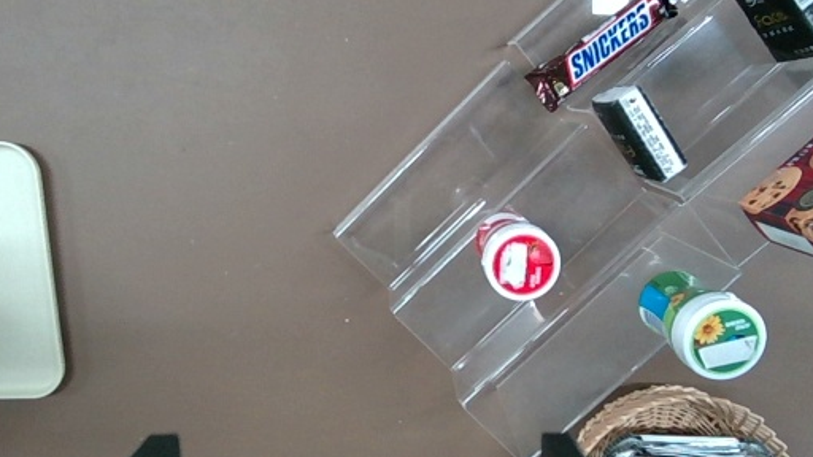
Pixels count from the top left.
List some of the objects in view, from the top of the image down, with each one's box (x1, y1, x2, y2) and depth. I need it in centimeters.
- white red-lidded jar: [476, 211, 562, 301], 41.3 cm
- white green-lidded jar: [640, 271, 767, 379], 37.1 cm

